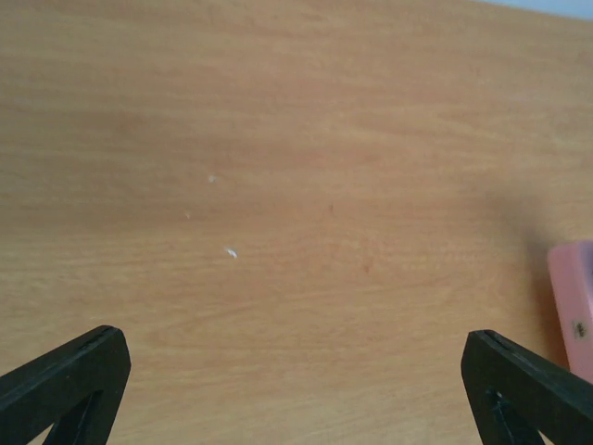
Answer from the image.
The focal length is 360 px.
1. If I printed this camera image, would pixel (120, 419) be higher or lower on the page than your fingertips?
lower
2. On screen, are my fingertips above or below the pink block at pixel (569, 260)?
below
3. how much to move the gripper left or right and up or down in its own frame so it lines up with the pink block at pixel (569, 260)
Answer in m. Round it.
0.23 metres to the right / 0.09 metres down
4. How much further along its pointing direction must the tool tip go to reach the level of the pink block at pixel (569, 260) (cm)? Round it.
19 centimetres
